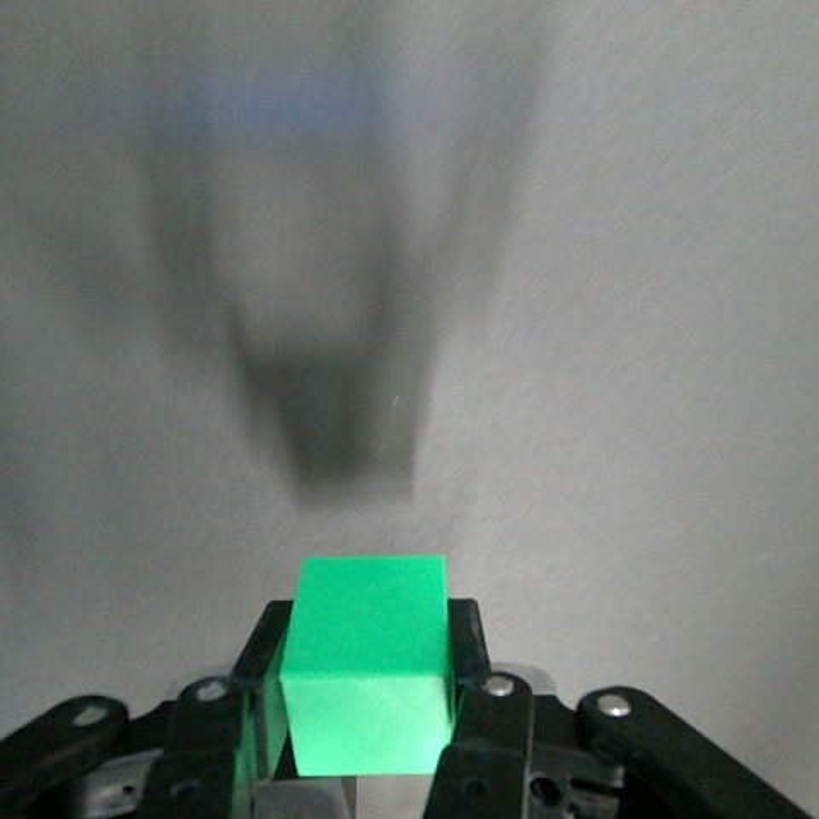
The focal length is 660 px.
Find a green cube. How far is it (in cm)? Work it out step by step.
Position in the image: (365, 669)
Edge pixels: (363, 558), (368, 773)
Size in pixels = √((368 - 363)² + (773 - 558)²) = 215 px
True size ≈ 4.7 cm
Depth = focal length · true size / size in pixels = 660 · 4.7 / 215 = 14.4 cm
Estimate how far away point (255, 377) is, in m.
0.179
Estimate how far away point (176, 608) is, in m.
0.218
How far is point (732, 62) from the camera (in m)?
0.146
